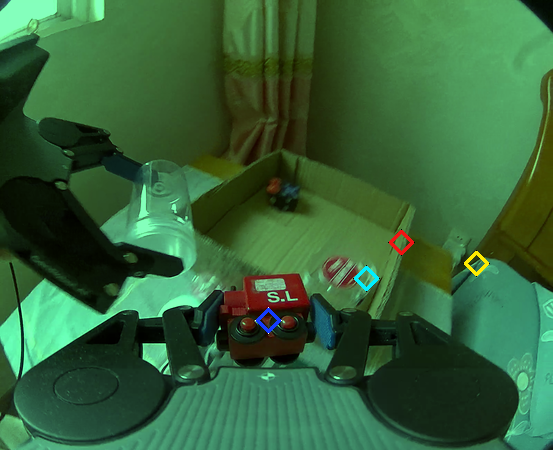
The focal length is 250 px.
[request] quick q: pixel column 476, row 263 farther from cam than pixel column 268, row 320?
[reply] yes
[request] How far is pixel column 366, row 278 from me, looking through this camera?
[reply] 274 millimeters
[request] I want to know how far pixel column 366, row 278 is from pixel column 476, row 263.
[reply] 583 millimeters
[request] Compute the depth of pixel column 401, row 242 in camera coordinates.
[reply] 297 millimeters
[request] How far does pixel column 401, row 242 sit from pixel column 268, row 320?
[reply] 245 millimeters
